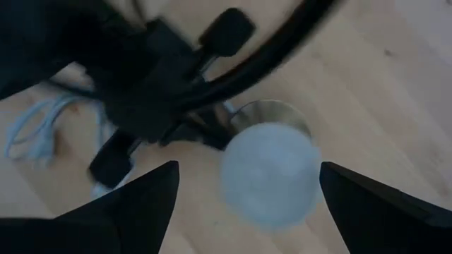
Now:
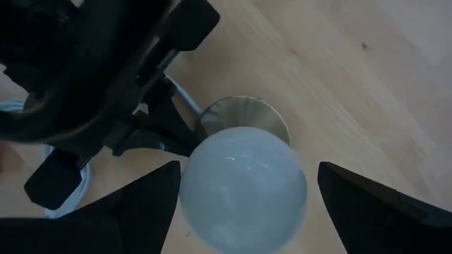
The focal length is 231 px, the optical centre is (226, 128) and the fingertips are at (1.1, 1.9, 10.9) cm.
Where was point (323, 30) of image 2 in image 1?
[349, 37]
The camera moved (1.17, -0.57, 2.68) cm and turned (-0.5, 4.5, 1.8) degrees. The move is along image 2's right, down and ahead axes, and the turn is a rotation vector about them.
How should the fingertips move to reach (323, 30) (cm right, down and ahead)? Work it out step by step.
Same point in image 1: (349, 37)
Lens distortion: small
Corrected for the turn = (349, 37) rotated by (0.5, -4.5, -1.8) degrees = (324, 35)
Parallax in y = 35 − 30 = 5 px, too small to triangulate
Estimated depth ≈ 22.3 cm
Right of the camera ≈ 9.5 cm
Down from the camera ≈ -9.6 cm
Offset = (right, down, depth) − fingertips = (9.5, -9.6, 22.3) − (1.1, 1.9, 10.9) = (8.4, -11.5, 11.4) cm
Between the fingers? no
